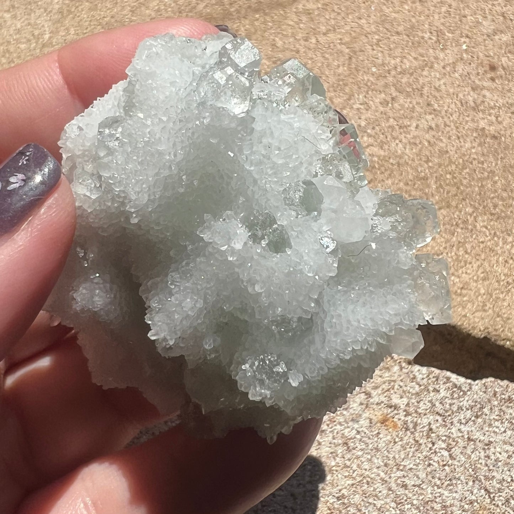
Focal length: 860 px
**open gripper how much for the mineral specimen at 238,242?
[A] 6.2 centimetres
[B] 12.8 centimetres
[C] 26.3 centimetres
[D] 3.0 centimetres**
[A] 6.2 centimetres

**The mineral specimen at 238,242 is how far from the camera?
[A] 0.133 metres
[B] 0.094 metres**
[A] 0.133 metres

